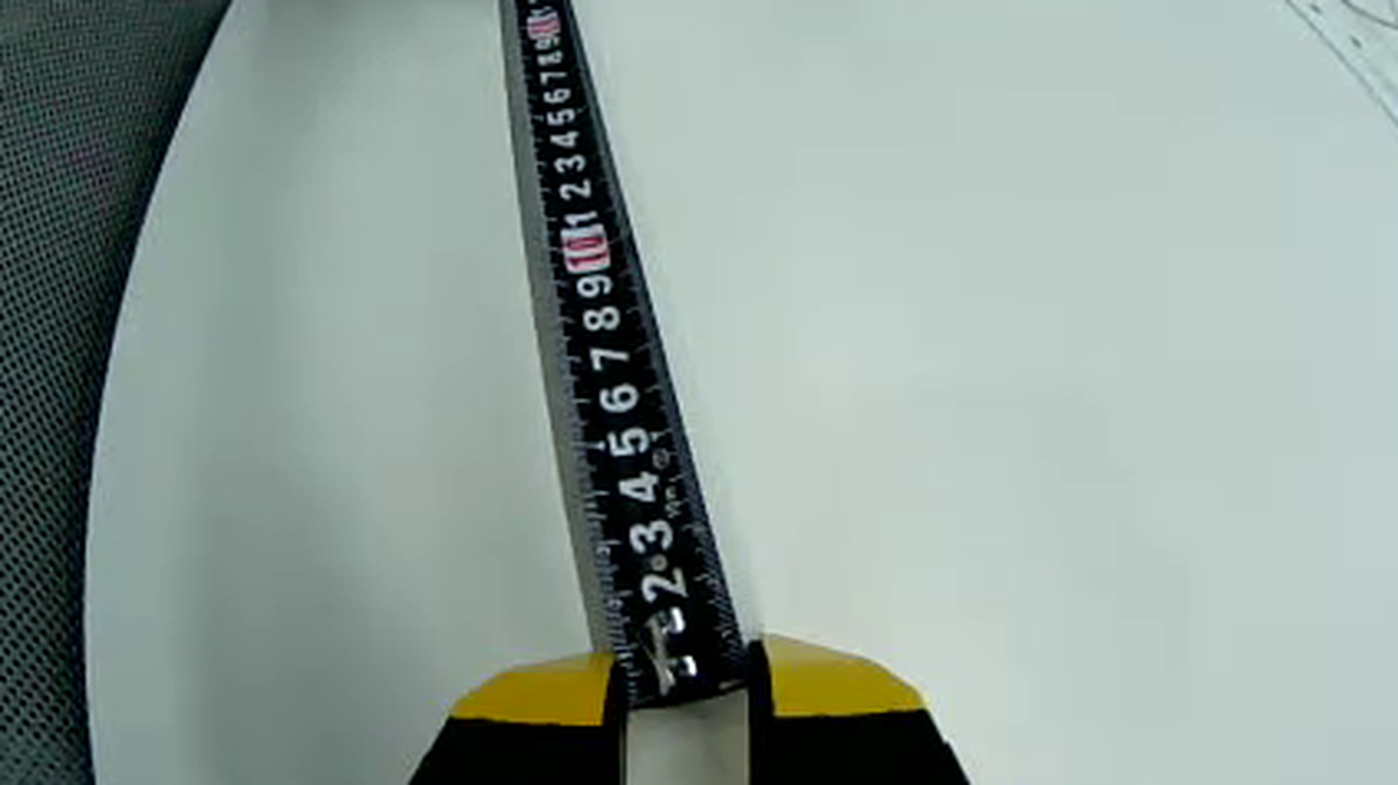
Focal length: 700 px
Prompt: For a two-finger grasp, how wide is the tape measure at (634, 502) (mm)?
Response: Roughly 25 millimeters.

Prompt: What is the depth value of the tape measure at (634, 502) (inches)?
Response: 5 inches or so.

